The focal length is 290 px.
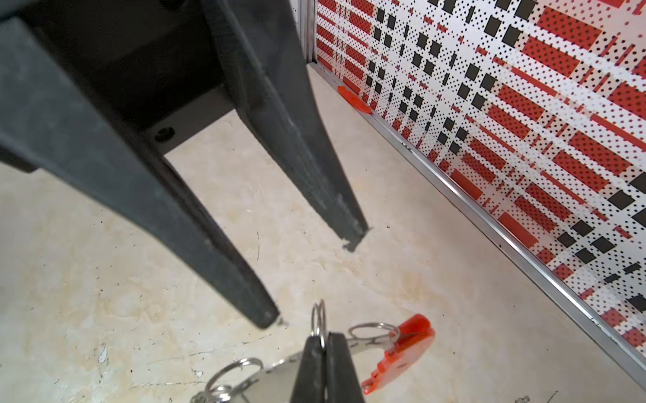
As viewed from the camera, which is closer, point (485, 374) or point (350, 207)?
point (350, 207)

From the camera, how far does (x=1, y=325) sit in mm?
365

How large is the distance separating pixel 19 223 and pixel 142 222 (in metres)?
0.570

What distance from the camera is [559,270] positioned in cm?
47.4

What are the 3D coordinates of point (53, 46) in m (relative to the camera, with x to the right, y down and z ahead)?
(-0.056, -0.030, 0.060)

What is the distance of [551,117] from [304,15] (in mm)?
580

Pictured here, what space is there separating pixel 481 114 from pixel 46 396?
685 millimetres

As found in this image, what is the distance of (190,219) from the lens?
0.067 m

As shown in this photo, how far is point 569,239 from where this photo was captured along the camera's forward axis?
452mm

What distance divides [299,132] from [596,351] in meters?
0.535

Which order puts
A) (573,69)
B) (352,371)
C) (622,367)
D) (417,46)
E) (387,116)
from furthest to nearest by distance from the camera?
(387,116) → (417,46) → (622,367) → (573,69) → (352,371)

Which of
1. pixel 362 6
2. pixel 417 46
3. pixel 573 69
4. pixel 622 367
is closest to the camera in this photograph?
pixel 573 69

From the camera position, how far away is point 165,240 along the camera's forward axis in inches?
2.57

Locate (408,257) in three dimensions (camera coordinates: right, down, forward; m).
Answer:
(0.134, 0.082, 0.456)

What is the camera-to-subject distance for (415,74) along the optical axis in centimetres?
56.3

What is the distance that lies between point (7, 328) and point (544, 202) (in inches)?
29.89

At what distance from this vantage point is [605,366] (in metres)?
0.385

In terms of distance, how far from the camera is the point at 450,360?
377 mm

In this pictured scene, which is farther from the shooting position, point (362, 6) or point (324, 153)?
point (362, 6)

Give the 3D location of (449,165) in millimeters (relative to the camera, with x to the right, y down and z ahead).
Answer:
(257, -69, 586)

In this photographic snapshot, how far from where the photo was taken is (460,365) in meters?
0.374

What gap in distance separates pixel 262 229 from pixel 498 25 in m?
0.445
